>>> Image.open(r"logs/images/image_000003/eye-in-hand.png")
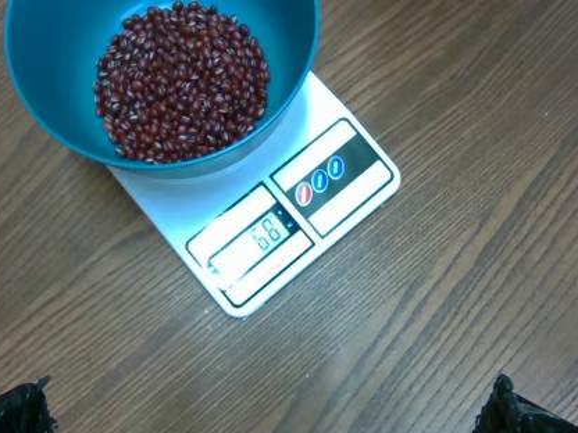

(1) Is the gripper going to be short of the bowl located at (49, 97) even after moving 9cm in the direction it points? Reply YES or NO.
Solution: YES.
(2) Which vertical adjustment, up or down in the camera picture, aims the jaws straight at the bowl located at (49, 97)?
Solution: The answer is up.
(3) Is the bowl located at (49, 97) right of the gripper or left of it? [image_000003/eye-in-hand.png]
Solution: Left for the bowl located at (49, 97).
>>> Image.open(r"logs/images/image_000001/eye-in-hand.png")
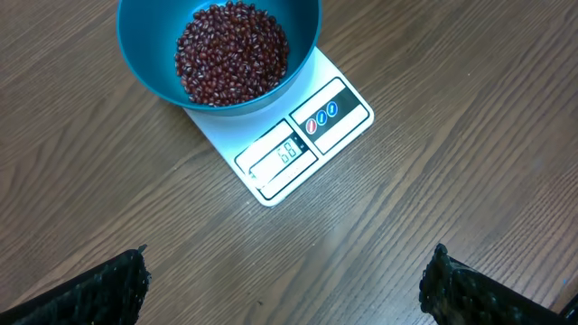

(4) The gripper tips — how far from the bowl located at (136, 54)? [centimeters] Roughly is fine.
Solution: About 23cm from the bowl located at (136, 54).
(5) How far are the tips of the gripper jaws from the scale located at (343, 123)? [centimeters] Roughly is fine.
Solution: Roughly 23cm.
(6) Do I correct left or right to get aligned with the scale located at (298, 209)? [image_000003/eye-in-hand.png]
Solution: Should be right.
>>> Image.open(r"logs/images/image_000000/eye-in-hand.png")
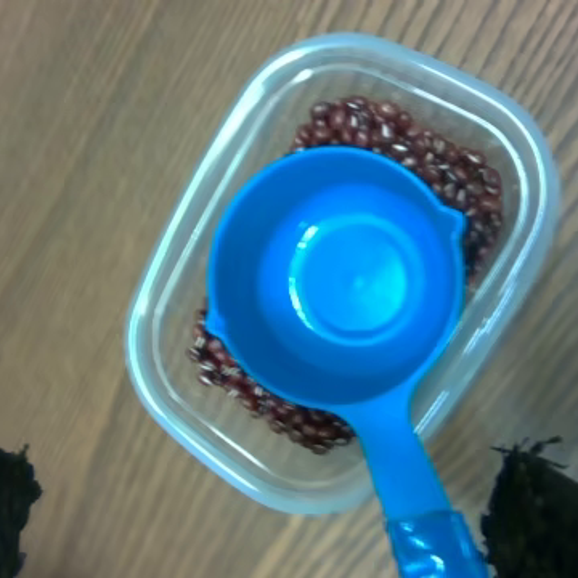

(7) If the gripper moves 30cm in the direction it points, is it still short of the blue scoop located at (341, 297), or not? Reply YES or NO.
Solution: NO.
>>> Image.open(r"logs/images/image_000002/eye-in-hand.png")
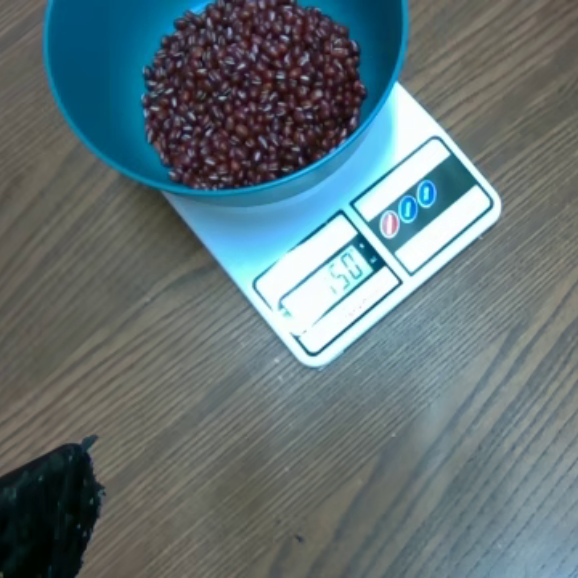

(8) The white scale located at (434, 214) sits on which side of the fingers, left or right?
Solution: My answer: right.
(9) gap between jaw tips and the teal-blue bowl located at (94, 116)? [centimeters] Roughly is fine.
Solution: I'd put it at 23cm.
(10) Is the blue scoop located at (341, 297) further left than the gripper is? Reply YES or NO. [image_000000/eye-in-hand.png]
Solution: NO.
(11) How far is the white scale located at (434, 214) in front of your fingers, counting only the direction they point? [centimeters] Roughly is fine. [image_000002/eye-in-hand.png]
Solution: 22cm from the fingertips.
